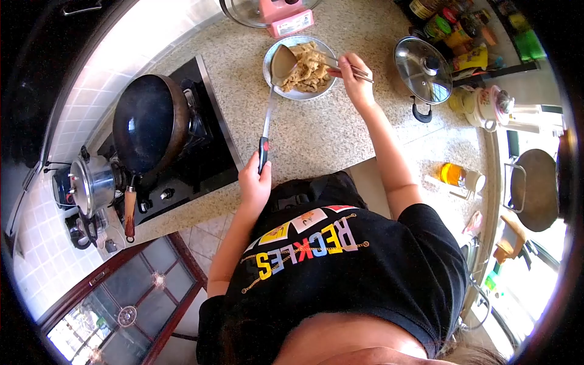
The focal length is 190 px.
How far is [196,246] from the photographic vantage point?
167.9 centimetres

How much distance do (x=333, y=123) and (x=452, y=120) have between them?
0.481 metres

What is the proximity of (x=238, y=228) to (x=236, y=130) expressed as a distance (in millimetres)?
297

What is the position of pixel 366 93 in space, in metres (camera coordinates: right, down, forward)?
(0.159, -0.167, 0.318)

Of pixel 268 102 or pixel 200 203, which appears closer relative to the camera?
pixel 268 102

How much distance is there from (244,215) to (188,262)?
1726mm

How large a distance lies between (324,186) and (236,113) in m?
0.332

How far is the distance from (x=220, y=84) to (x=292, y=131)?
274mm

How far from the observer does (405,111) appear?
47.2 centimetres

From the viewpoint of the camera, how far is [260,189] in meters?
0.373

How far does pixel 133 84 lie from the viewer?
351 mm

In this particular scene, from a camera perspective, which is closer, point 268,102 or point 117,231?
point 268,102

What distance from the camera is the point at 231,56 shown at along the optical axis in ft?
1.606

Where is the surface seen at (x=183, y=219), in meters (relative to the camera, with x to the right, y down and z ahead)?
(-0.381, 0.154, 0.615)

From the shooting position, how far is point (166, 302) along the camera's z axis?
1109mm

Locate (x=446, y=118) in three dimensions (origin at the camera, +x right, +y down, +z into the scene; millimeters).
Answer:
(572, -212, 455)

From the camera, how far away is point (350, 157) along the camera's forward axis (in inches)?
20.25

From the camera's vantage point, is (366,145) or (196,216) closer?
(366,145)

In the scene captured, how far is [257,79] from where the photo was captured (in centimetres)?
49.4

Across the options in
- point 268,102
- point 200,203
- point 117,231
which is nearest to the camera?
point 268,102

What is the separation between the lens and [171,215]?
0.616 meters

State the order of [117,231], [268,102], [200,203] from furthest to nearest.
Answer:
1. [117,231]
2. [200,203]
3. [268,102]

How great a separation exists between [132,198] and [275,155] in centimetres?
43.1
